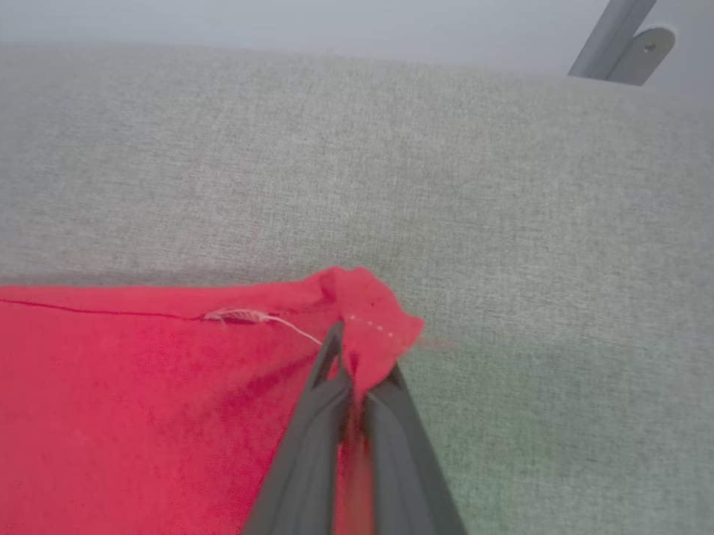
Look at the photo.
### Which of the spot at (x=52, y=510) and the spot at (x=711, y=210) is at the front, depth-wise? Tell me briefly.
The spot at (x=52, y=510), it seems.

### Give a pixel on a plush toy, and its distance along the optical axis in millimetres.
I can't spot any plush toy.

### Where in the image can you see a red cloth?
(x=58, y=408)

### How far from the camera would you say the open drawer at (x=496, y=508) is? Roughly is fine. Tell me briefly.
I can't spot any open drawer.

